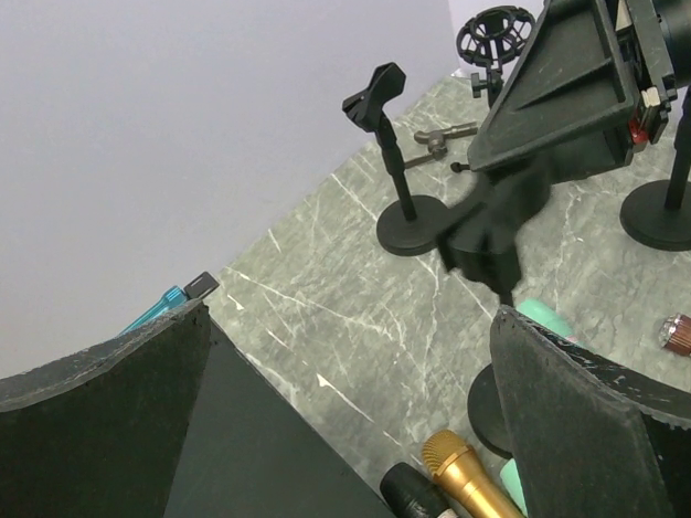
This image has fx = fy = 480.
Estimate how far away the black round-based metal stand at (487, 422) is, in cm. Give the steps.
Real size ≈ 7.9 cm
Edges: (476, 375), (495, 453)
Size in pixels = √((495 - 476)² + (453 - 375)²) = 80 px
Depth = focal length · real size / size in pixels = 480 · 7.9 / 80 = 47.4 cm
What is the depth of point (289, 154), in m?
0.766
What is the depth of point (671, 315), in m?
0.505
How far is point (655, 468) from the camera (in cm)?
6.5
